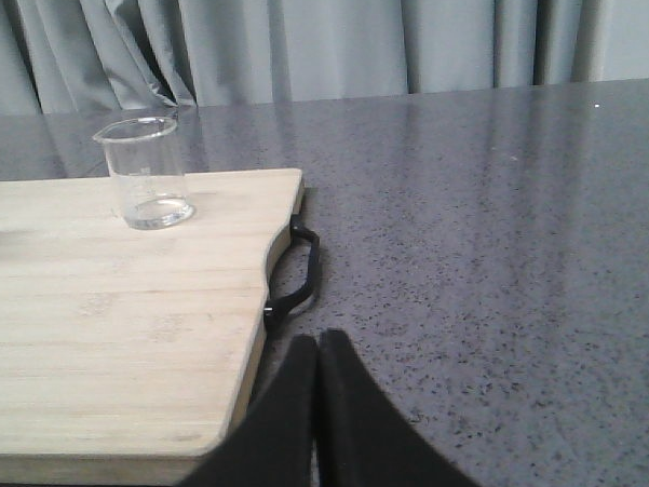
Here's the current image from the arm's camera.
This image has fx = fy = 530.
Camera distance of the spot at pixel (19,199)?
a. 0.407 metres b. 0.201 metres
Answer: a
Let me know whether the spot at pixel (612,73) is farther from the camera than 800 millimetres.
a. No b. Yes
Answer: a
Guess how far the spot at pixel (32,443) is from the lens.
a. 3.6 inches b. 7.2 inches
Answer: b
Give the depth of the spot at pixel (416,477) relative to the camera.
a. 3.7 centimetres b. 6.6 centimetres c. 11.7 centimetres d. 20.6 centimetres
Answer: b
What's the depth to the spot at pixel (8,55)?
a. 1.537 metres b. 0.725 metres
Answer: b
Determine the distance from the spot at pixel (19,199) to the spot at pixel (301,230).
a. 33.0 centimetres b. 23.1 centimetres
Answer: b
